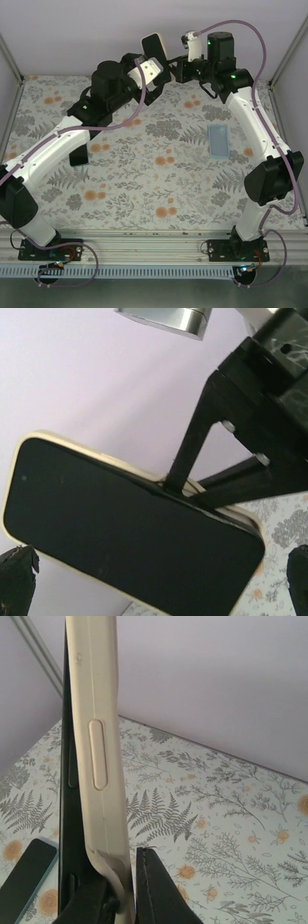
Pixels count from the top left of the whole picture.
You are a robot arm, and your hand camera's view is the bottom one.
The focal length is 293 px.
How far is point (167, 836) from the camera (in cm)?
47.7
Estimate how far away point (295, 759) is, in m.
0.436
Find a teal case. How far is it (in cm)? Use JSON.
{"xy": [23, 879], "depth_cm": 51.1}
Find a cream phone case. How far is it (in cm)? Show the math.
Pixel: (100, 733)
Opposite edges: (78, 762), (120, 759)
Span in pixels = sqrt((120 - 78)^2 + (762 - 759)^2) = 42 px
True span ≈ 1.1 cm
Depth = focal length * true span / span in pixels = 293 * 1.1 / 42 = 7.7 cm
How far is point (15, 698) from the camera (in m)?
0.742
